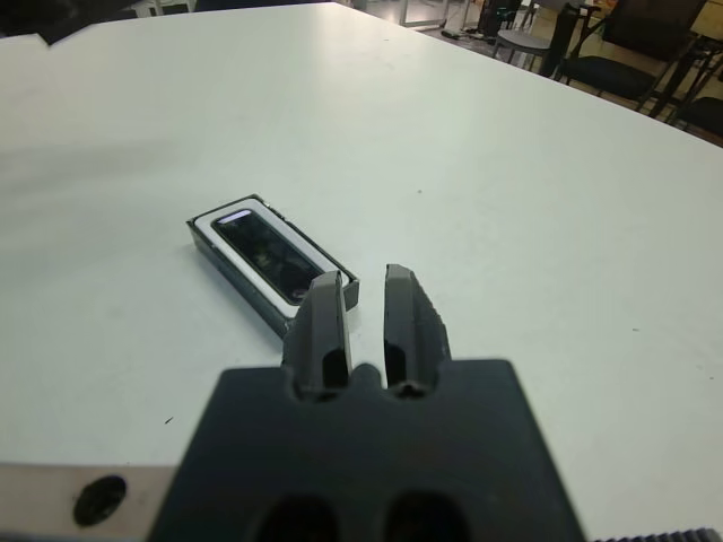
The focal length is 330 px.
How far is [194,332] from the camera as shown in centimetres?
18.1

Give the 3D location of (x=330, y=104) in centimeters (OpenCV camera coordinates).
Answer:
(-5.2, -22.3, 40.3)

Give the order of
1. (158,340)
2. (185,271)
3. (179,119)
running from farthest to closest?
(179,119), (185,271), (158,340)

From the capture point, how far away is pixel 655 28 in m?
2.023

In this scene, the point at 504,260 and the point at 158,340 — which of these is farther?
the point at 504,260

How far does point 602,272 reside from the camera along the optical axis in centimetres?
24.5

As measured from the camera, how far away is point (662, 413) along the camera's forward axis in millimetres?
175

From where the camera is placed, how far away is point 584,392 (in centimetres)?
18.0

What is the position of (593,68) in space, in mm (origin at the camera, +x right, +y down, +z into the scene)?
(1449, -1456, 2170)

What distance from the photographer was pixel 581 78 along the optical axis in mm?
2216

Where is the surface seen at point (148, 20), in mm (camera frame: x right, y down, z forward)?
(-414, -496, 600)

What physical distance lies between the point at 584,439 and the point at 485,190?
0.713 feet

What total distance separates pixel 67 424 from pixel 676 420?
296mm

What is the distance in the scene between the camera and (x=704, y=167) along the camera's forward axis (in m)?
0.384

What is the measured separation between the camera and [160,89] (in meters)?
0.393

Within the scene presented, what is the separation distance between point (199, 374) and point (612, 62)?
319.4 cm

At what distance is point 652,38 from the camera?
6.739ft

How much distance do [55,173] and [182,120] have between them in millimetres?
127

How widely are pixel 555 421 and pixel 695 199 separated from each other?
1.068 feet

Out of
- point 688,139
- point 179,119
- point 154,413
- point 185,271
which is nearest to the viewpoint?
point 154,413

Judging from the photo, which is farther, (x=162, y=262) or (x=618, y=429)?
(x=162, y=262)

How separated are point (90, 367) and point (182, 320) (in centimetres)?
4.5
